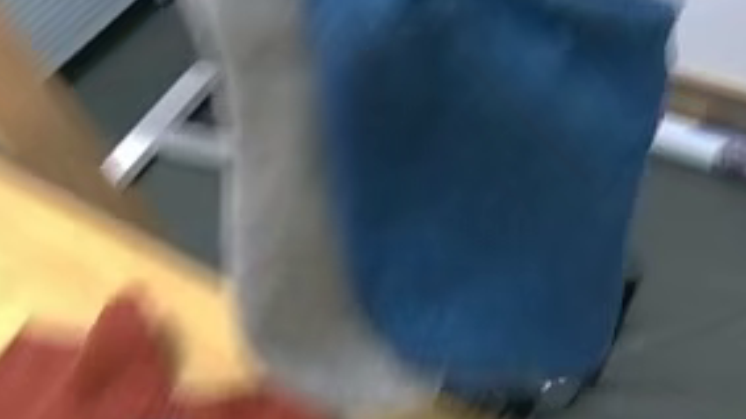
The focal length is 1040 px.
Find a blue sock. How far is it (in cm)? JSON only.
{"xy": [491, 83], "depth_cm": 23.6}
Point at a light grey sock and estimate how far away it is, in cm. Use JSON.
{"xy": [315, 343], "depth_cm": 32.8}
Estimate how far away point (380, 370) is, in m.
0.34
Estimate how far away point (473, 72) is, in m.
0.23
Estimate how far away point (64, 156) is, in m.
0.56
